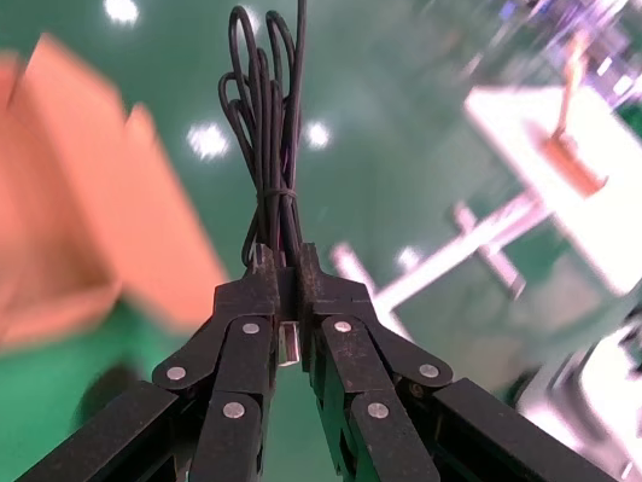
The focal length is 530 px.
**Question:** Given the surface at (x=64, y=76) and the surface at (x=51, y=343), return the one closer to the camera.
**Answer:** the surface at (x=51, y=343)

**Question:** Given the surface at (x=537, y=104) and the surface at (x=66, y=257), return the one closer to the camera.
**Answer:** the surface at (x=66, y=257)

**Question:** Given the surface at (x=27, y=424) and the surface at (x=85, y=179), return the one closer to the camera.
**Answer:** the surface at (x=27, y=424)

**Question:** I'd like the distance from the camera to the surface at (x=86, y=399). Measure in millimeters.
**Answer:** around 394 mm

